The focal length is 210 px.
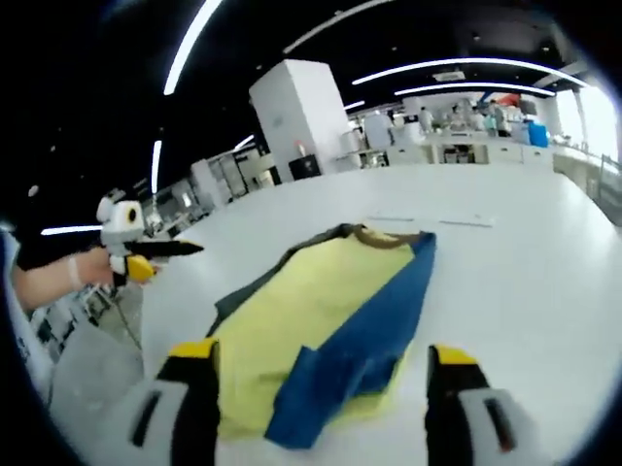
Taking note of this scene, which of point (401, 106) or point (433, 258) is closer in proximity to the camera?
point (433, 258)

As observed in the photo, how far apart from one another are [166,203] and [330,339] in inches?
242.58

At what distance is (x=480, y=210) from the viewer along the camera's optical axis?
1.096 feet

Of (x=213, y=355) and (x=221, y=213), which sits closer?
(x=213, y=355)

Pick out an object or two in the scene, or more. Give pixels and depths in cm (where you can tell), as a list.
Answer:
- garment (321, 320): 22.4 cm
- tabletop (515, 282)

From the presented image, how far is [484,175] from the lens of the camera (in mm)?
503

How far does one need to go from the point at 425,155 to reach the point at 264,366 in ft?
8.313

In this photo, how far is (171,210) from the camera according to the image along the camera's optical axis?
4.512 m

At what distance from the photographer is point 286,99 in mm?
2334

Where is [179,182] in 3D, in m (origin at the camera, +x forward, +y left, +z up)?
(4.552, 3.995, 1.931)

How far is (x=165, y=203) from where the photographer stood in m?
4.375

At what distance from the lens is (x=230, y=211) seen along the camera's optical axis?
123.2 cm

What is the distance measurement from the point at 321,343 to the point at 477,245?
0.905 feet

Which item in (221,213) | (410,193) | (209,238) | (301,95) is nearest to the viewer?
(410,193)

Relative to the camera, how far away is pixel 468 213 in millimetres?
340

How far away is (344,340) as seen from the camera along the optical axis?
0.170 meters

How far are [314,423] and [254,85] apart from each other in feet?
12.794

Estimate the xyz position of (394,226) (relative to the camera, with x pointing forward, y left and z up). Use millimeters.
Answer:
(390, -147, 47)
